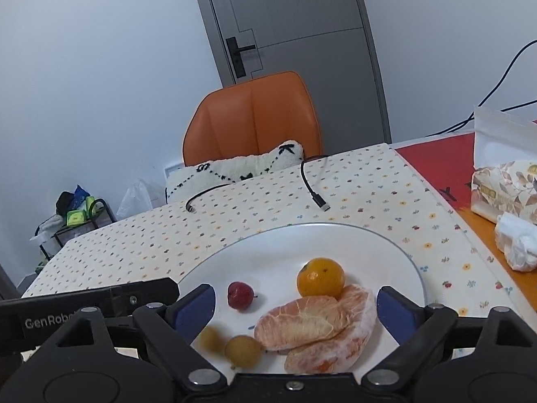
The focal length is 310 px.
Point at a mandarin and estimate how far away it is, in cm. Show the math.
Pixel: (321, 277)
Edge pixels: (297, 277), (345, 278)
Size in the image = sqrt((345 - 297)**2 + (278 - 277)**2) = 48 px
True size ~ 3.8 cm
Distance = focal length * true size / size in the image = 310 * 3.8 / 48 = 24.5 cm
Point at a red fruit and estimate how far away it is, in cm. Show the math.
Pixel: (240, 294)
Edge pixels: (227, 289), (251, 303)
Size in the image = sqrt((251 - 227)**2 + (303 - 289)**2) = 28 px
True size ~ 2.4 cm
Distance = focal length * true size / size in the image = 310 * 2.4 / 28 = 26.6 cm
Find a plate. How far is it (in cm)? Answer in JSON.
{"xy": [367, 249], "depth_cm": 25.0}
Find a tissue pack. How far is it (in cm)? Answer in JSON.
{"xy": [531, 196], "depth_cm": 21.8}
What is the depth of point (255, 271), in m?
0.29
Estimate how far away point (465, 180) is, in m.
0.37
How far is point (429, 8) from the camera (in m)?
0.86
